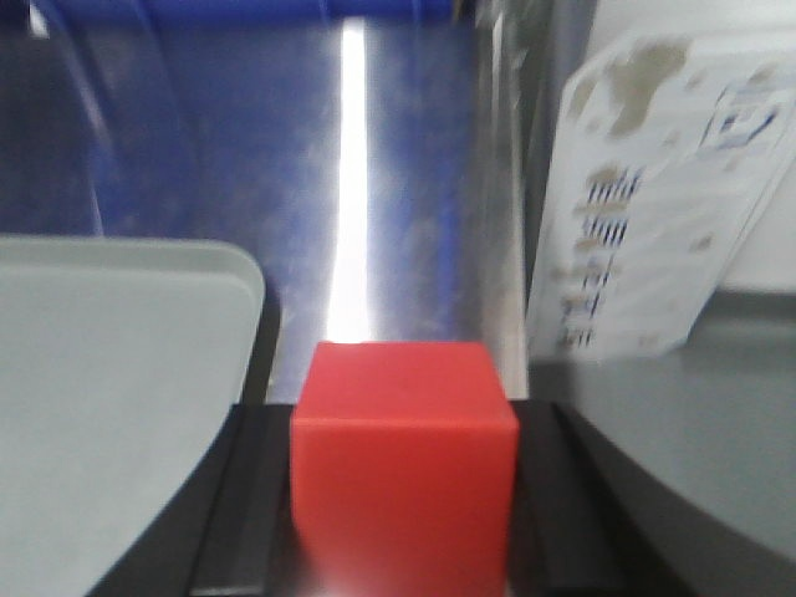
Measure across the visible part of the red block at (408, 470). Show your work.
True size ≈ 3.0 cm
Endpoints: (291, 470), (514, 470)
Apparent size = 514 - 291 = 223 px
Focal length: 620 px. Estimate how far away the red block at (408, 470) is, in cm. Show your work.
Depth = focal length * true size / apparent size = 620 * 3.0 / 223 = 8.3 cm
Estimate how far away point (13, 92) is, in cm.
40.1
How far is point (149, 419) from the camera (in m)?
0.270
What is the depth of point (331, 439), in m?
0.080
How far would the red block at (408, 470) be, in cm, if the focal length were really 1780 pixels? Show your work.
Depth = focal length * true size / apparent size = 1780 * 3.0 / 223 = 23.9 cm
